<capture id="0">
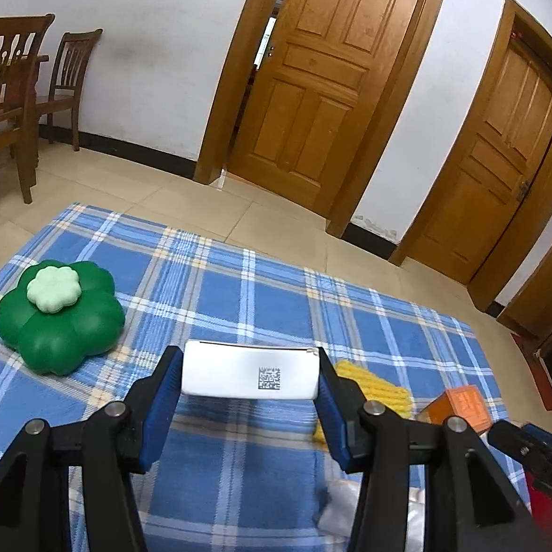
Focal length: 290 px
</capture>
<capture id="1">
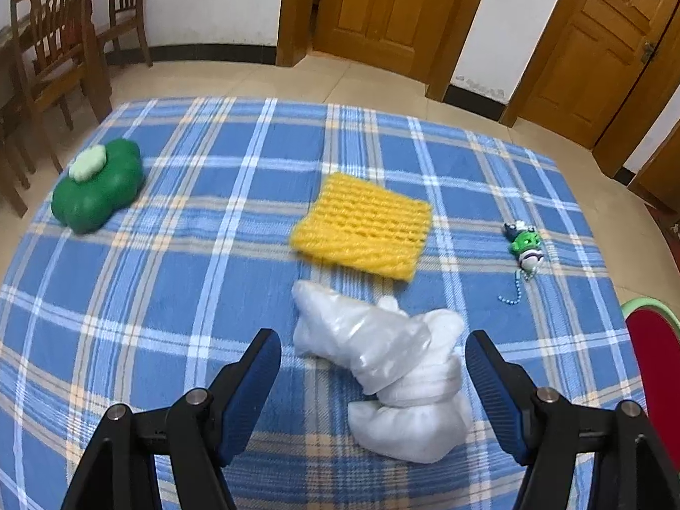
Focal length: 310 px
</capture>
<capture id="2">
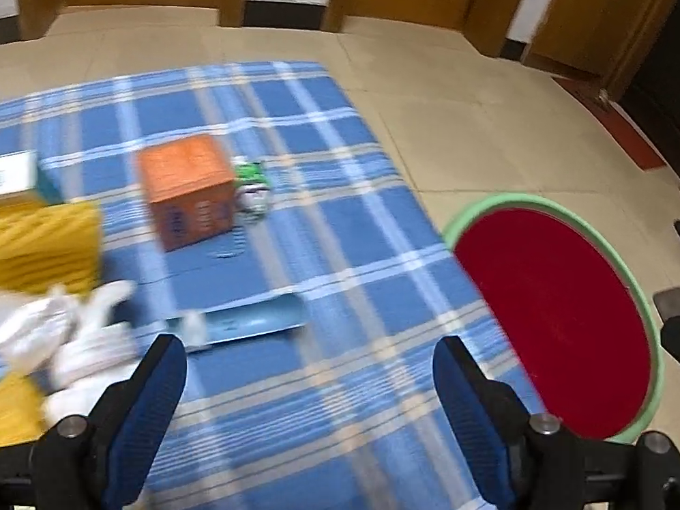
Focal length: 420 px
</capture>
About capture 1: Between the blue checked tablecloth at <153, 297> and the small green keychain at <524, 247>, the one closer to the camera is the blue checked tablecloth.
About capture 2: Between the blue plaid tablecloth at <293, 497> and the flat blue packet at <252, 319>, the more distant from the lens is the flat blue packet.
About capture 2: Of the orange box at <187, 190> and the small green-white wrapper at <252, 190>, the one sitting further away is the small green-white wrapper.
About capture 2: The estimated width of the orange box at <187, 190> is 0.050 metres.
